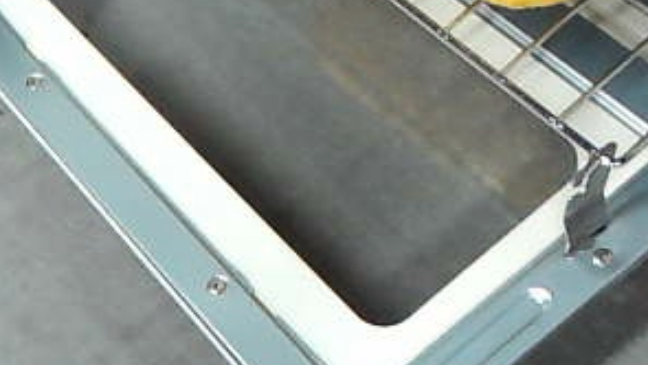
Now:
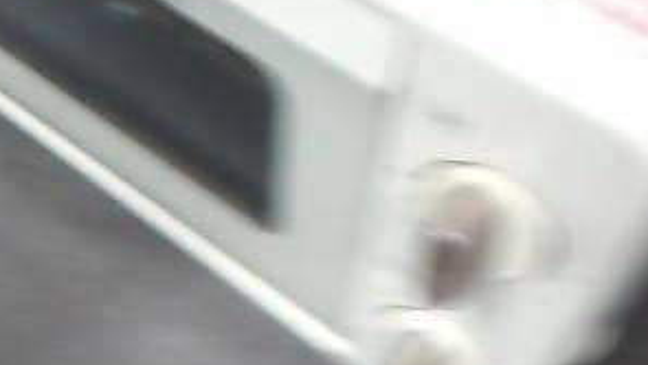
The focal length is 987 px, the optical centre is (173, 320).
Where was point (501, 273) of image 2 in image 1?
out of view
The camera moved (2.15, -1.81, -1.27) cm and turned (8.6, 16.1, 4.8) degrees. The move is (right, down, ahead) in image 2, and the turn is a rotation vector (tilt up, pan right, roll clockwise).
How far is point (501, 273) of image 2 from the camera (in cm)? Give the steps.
Same point in image 1: out of view, so can't triangulate
Depth: about 24.7 cm
